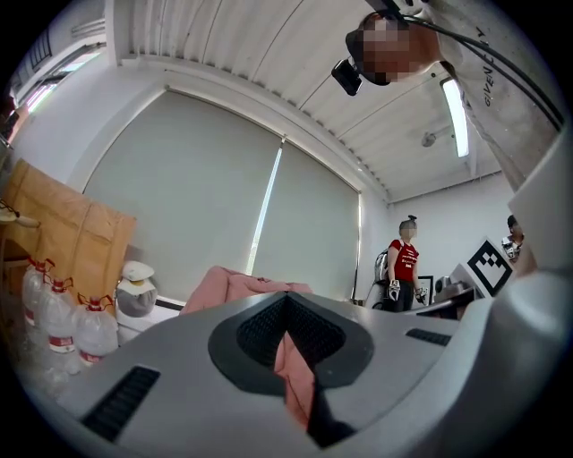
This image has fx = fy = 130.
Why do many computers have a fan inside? The fan moves air through the computer to keep its parts from overheating.
what depth is the red shirt @ (x=405, y=264) at 1.11 meters
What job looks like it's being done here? Someone seems to be handling a piece of pink cloth with a gripper.
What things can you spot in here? Pink cloth, water jugs, cardboard, window blinds, ceiling light, people, black-and-white marker
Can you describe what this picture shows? A wide-angle view from a gripper shows a pink cloth at its jaws in a white room with covered windows, water jugs, a leaning cardboard sheet and a few people.
depth from camera for the spot at pixel (x=278, y=186) 1.44 meters
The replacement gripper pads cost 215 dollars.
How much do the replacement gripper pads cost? 215 dollars
